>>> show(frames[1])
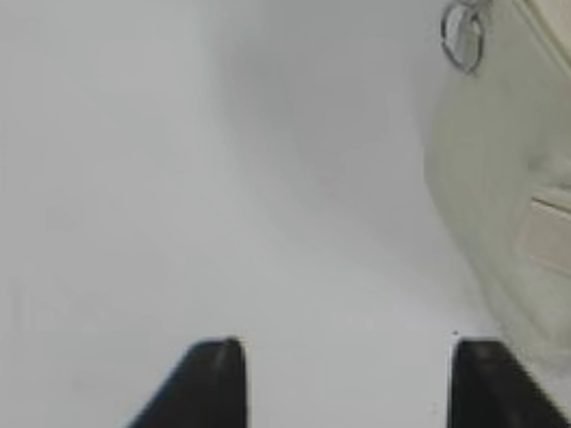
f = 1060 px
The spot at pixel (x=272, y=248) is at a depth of 481 millimetres.
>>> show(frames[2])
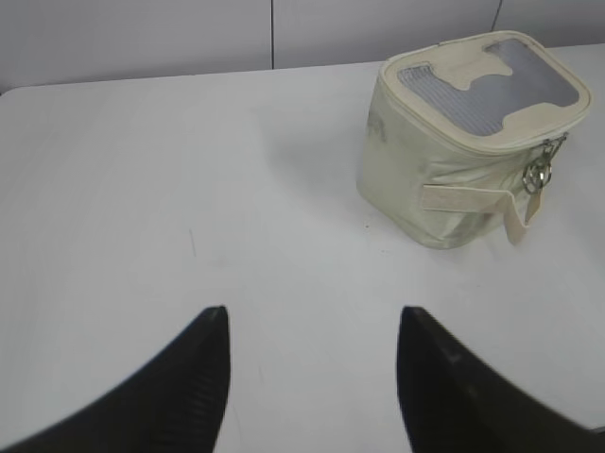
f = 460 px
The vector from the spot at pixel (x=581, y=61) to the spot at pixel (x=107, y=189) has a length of 732 millimetres.
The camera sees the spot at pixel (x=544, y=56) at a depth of 465 millimetres.
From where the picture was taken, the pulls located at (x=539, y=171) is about 451 millimetres away.
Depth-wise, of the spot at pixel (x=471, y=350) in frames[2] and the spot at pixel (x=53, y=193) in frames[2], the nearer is the spot at pixel (x=471, y=350) in frames[2].
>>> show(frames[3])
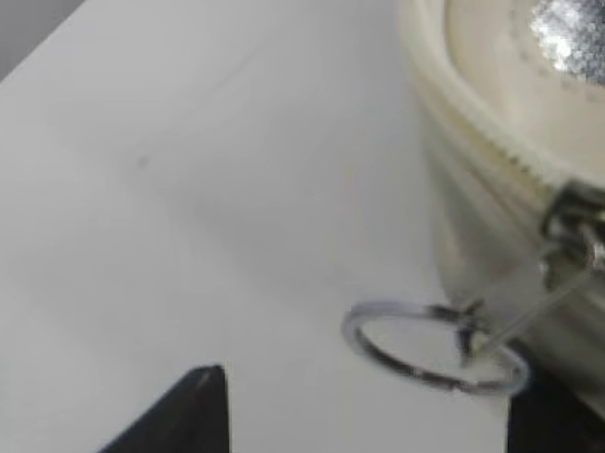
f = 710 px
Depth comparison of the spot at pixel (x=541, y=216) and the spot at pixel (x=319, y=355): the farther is the spot at pixel (x=319, y=355).
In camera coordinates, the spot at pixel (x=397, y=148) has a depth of 268 millimetres.
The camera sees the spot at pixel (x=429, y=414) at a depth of 217 millimetres.
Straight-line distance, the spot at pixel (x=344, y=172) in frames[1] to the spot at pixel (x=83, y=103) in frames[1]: 133 millimetres.
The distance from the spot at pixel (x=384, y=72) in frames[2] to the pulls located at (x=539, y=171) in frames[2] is 177 millimetres.
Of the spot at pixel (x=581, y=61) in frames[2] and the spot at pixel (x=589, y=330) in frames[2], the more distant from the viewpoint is the spot at pixel (x=581, y=61) in frames[2].
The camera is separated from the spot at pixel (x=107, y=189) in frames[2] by 531 millimetres.
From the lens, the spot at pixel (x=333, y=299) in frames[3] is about 245 millimetres away.
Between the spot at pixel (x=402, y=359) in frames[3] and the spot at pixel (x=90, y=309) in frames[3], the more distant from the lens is the spot at pixel (x=90, y=309) in frames[3].
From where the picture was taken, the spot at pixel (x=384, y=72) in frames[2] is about 439 millimetres away.
